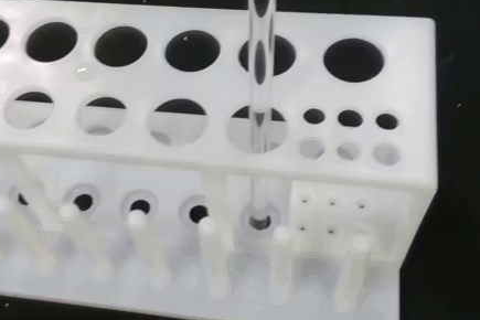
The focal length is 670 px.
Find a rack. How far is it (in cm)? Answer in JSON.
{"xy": [155, 85], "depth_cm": 25.1}
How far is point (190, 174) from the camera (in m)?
0.325
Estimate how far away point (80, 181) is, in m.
0.331
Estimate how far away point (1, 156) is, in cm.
25.7
